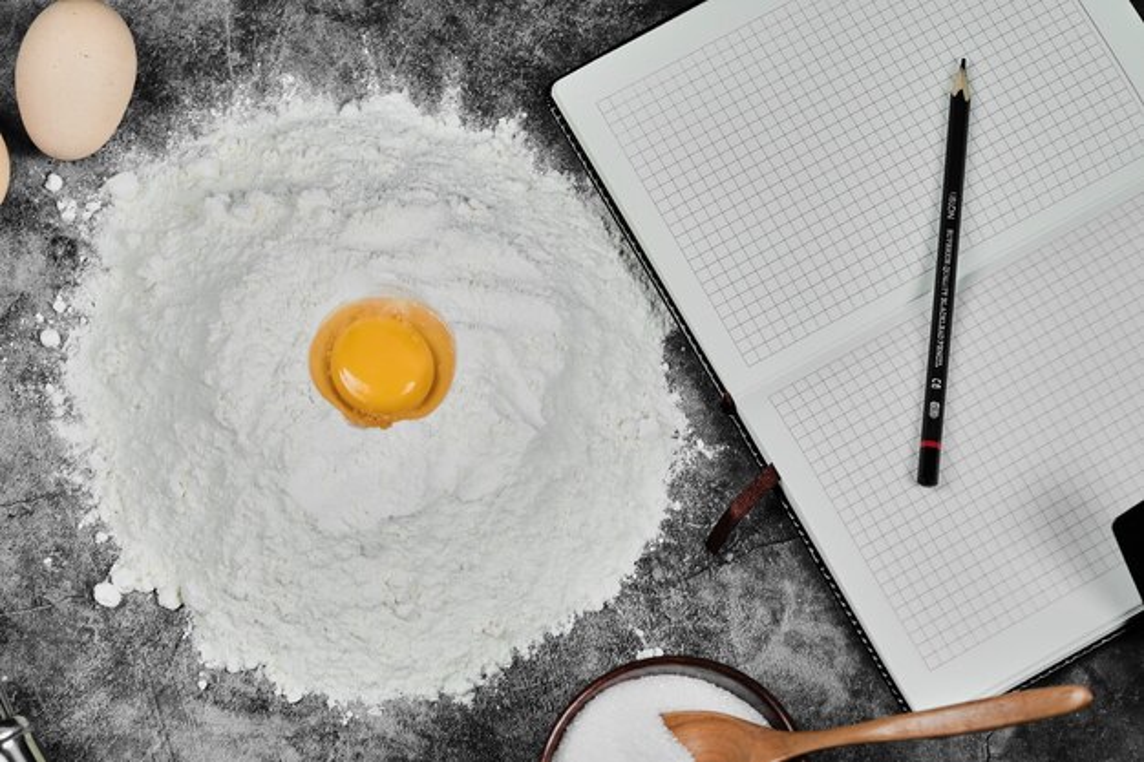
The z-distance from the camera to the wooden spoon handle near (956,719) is 76.7 centimeters.
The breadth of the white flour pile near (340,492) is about 24.2 centimeters.
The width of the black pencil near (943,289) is 0.8 centimeters.
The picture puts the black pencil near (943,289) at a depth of 84.1 centimeters.
